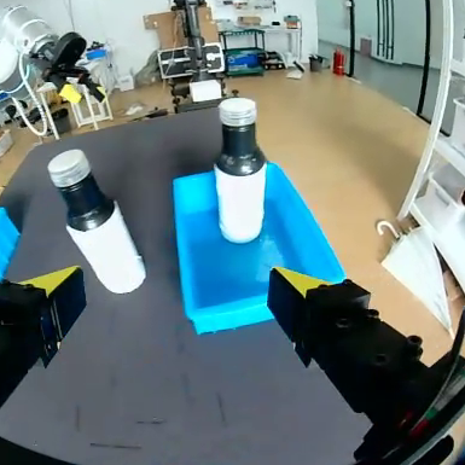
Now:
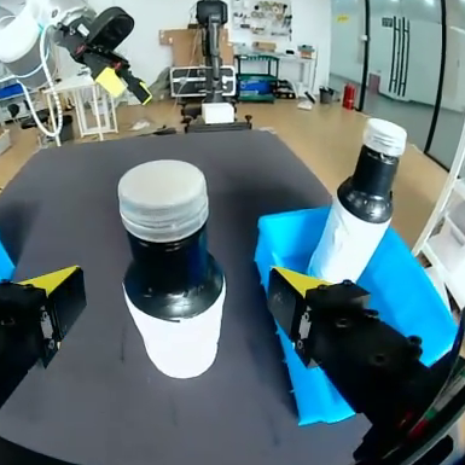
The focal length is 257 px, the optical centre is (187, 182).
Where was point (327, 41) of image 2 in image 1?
[313, 9]
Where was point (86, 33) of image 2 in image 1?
[51, 57]
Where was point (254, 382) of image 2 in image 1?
[168, 298]
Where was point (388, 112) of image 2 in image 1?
[381, 75]
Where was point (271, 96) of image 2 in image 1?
[260, 68]
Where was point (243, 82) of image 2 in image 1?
[231, 57]
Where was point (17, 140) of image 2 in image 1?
[17, 138]
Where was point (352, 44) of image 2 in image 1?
[337, 10]
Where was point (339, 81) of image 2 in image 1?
[329, 48]
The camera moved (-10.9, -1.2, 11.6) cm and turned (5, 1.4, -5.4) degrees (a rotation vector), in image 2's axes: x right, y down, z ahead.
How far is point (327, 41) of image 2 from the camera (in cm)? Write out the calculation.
Same point in image 1: (313, 9)
Lens distortion: too large to triangulate
Estimated depth: about 378.5 cm
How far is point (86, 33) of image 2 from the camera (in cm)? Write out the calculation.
Same point in image 1: (51, 57)
Lens distortion: too large to triangulate
Estimated depth: about 33.9 cm
